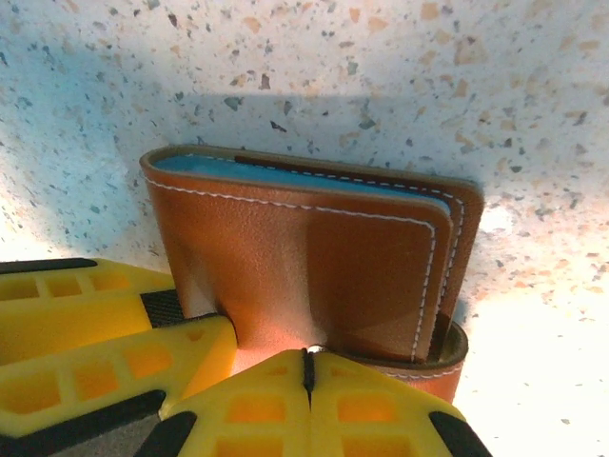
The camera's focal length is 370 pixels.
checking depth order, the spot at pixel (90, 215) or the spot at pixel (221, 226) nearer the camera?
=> The spot at pixel (221, 226).
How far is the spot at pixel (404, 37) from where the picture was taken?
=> ~0.069 m.
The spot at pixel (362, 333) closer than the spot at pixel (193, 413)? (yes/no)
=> No.
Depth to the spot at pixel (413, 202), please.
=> ~0.070 m.
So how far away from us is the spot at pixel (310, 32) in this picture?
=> ~0.074 m.
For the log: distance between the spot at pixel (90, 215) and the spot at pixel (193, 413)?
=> ~0.094 m.
